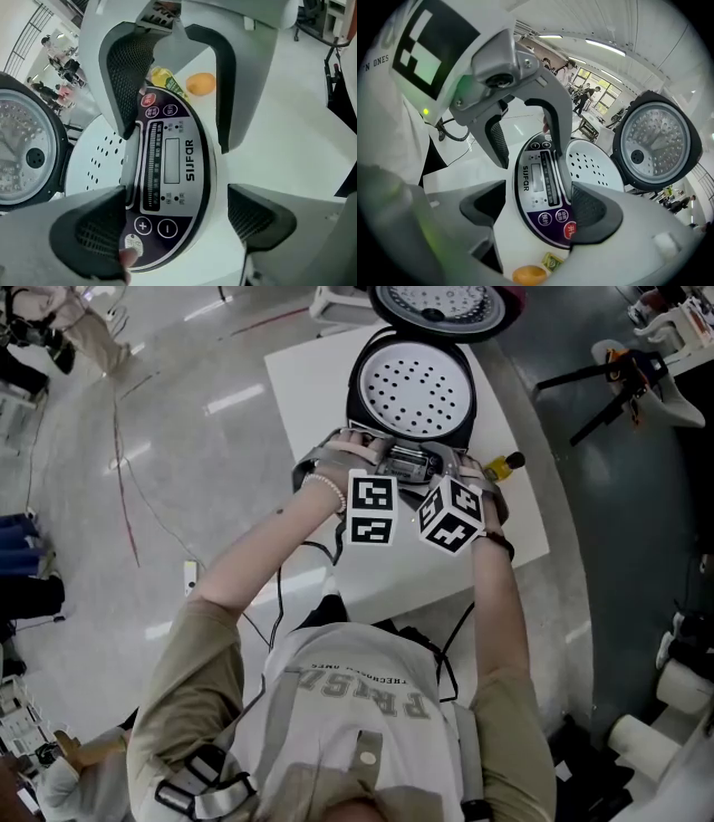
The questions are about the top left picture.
Camera-to-panel located at <168, 165> range?
A: 23.2 centimeters
B: 10.7 centimeters
-> B: 10.7 centimeters
need distance the panel located at <168, 165> to pixel <204, 166>
A: 3.0 centimeters
B: 1.5 centimeters
-> A: 3.0 centimeters
What distance is there between pixel <64, 143> and pixel <153, 41>?
A: 21.0 centimeters
B: 33.1 centimeters
C: 52.1 centimeters
-> B: 33.1 centimeters
What's the distance from my viewpoint to pixel <148, 238>?
A: 9.1 centimeters
B: 5.1 centimeters
-> A: 9.1 centimeters
Pixel <266, 128> — depth?
A: 42.8 centimeters
B: 26.6 centimeters
-> B: 26.6 centimeters
please estimate depth for pixel <150, 196>
A: 21.6 centimeters
B: 4.7 centimeters
C: 2.2 centimeters
D: 10.1 centimeters
-> D: 10.1 centimeters
